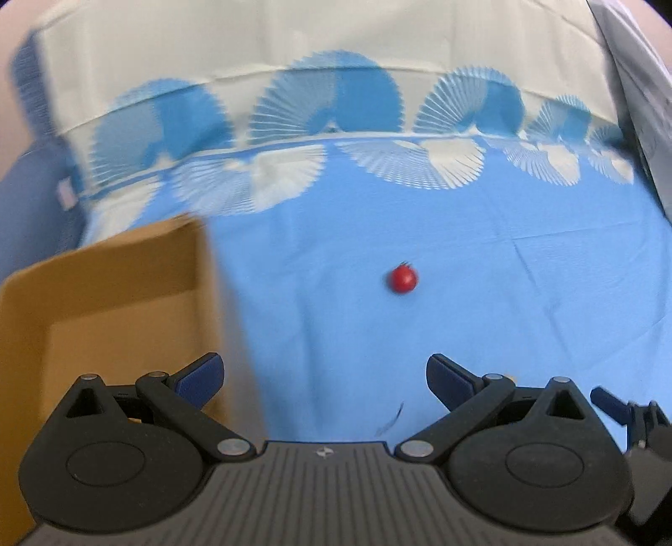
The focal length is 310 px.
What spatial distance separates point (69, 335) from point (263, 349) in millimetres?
252

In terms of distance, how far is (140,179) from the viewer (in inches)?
18.07

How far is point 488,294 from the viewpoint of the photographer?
345 mm

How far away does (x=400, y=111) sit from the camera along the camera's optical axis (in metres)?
0.485

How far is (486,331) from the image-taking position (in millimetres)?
319

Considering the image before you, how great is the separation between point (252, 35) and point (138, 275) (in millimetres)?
374

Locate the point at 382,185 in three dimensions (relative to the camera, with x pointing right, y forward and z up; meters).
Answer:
(0.082, 0.447, 0.144)

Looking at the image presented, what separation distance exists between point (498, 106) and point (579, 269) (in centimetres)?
35.9

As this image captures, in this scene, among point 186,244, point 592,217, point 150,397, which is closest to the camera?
point 150,397

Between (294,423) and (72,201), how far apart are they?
0.515 m

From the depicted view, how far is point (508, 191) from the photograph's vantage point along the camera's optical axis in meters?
0.446

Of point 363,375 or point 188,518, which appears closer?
point 188,518

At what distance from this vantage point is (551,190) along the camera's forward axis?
17.84 inches

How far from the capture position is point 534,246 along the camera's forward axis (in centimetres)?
38.5

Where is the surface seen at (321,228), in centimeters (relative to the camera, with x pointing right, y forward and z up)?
(-0.7, 40.4, 6.9)

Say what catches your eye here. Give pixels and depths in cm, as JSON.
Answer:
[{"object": "brown cardboard box", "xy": [114, 303], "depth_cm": 30.1}, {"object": "small red fruit", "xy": [401, 278], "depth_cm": 34.1}]

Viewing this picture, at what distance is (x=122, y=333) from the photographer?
292mm

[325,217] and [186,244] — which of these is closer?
[186,244]
